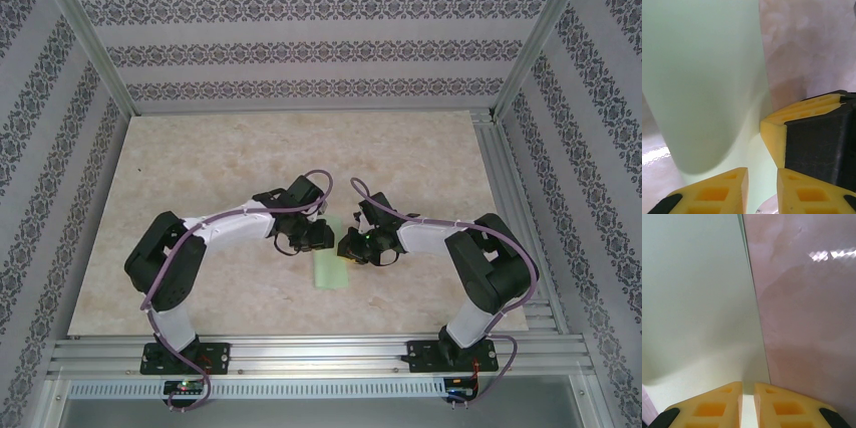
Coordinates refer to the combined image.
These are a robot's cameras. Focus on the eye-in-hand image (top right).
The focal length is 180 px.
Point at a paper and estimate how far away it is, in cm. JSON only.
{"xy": [696, 77], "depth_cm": 11.3}
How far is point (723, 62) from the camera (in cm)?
11.9
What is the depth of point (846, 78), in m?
0.20
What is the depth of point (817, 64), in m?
0.17
